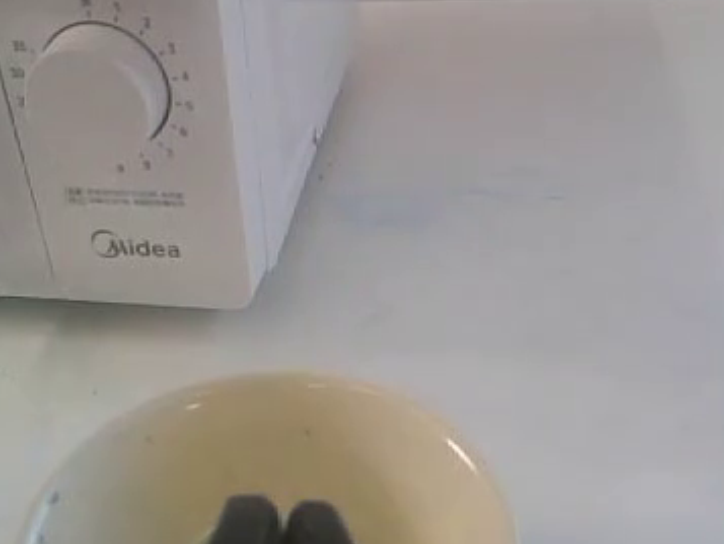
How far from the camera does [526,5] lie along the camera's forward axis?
0.66 meters

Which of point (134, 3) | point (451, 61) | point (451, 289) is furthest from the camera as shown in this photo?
point (451, 61)

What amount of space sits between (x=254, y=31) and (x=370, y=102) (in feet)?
0.70

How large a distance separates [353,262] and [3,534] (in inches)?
7.39

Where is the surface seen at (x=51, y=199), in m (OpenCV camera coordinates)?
(-0.112, -0.026, 0.354)

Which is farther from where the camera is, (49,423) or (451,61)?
(451,61)

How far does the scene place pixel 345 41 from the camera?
0.57 m

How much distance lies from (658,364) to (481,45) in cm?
29.5

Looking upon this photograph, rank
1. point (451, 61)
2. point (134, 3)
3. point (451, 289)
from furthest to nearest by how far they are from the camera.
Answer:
point (451, 61)
point (451, 289)
point (134, 3)

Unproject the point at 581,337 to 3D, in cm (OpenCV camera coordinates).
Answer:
(8.3, 2.5, 38.9)

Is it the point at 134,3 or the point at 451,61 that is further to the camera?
the point at 451,61

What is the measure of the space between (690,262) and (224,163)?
202mm

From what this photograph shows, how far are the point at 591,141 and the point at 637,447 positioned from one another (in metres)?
0.21

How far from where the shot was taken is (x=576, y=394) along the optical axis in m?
0.36

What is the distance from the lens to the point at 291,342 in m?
0.40

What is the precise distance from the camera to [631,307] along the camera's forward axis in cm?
40.3

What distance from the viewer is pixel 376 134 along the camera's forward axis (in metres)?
0.53

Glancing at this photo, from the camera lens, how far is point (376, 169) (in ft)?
1.65

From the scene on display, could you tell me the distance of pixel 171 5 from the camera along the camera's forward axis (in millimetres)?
305

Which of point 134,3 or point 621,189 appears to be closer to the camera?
point 134,3

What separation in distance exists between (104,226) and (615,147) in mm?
266

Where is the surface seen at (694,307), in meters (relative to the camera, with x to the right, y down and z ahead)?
(0.128, 0.014, 0.401)

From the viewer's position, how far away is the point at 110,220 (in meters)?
0.36
